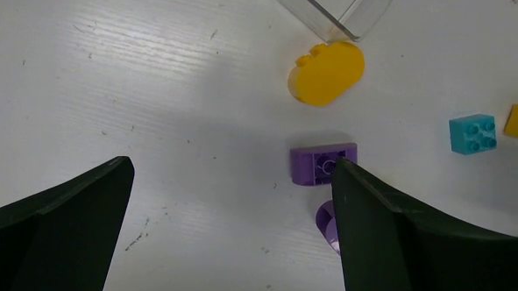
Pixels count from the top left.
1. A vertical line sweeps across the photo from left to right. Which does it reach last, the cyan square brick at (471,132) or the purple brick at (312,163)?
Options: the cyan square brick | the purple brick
the cyan square brick
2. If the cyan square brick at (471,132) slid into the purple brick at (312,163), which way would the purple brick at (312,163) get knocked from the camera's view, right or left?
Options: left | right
left
